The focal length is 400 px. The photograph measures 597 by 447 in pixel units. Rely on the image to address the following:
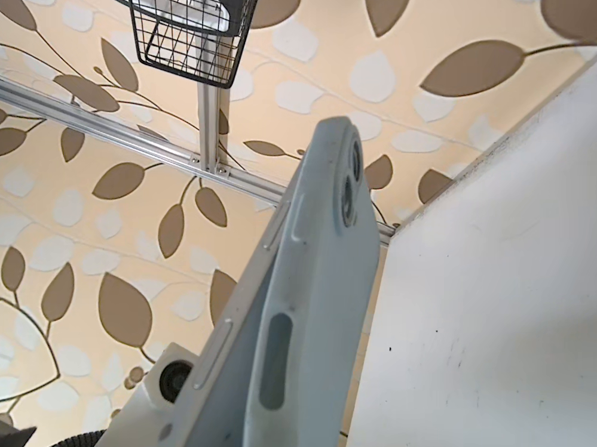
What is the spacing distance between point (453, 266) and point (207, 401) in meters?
0.532

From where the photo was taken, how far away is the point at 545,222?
41.4 cm

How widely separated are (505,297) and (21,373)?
79.5 centimetres

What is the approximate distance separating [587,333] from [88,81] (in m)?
0.840

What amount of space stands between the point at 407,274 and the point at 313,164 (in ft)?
2.033

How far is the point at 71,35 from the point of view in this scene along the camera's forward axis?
2.210 feet

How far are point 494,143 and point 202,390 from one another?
0.621 metres

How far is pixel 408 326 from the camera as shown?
624 mm

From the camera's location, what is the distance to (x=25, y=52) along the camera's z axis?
2.471 ft

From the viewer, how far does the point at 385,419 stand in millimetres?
581

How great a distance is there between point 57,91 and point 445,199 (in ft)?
2.601

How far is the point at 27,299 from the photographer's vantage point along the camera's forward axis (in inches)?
28.91

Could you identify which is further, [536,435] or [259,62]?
[259,62]

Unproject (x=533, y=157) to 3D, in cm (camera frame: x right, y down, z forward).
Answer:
(25.8, -6.6, 47.5)

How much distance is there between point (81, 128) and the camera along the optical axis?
875 mm

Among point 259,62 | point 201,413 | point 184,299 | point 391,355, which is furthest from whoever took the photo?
point 184,299

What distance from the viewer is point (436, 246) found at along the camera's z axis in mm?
636

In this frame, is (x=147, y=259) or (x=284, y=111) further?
(x=147, y=259)

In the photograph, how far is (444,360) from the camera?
1.618 feet

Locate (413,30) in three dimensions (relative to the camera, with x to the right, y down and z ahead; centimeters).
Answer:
(13.1, -20.8, 50.1)

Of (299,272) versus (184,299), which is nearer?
(299,272)

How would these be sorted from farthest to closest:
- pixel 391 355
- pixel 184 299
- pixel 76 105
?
1. pixel 76 105
2. pixel 184 299
3. pixel 391 355

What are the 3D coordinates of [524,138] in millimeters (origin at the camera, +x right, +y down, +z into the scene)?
(264, -91, 509)
